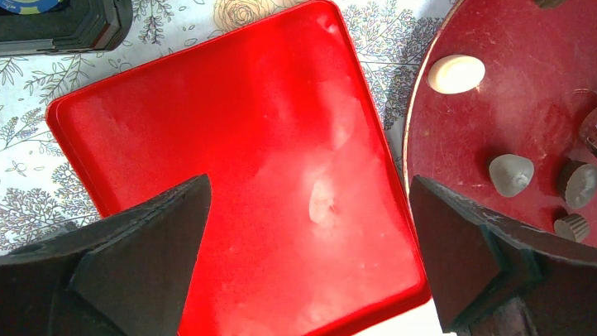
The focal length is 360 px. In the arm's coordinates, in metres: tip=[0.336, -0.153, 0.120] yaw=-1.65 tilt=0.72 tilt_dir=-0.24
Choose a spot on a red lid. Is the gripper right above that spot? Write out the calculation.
Red lid: pixel (237, 129)
Where the gripper would land: (292, 142)
Error right in the picture ≈ -0.038 m
Error up in the picture ≈ 0.010 m
Picture right, in the arm's axes = (cos(yaw), sin(yaw)) = (cos(-1.65), sin(-1.65)) = (-0.079, -0.997)
Picture up, in the arm's axes = (-sin(yaw), cos(yaw)) = (0.997, -0.079)
Move = error right · picture right + error up · picture up = -0.038 · (-0.079, -0.997) + 0.010 · (0.997, -0.079) = (0.013, 0.037) m
Target = tip + move = (0.336, -0.153) + (0.013, 0.037) = (0.349, -0.116) m
Distance to move = √(0.013² + 0.037²) = 0.039 m
Lined up (within 0.02 m)? 0.039 ≥ 0.02, so no
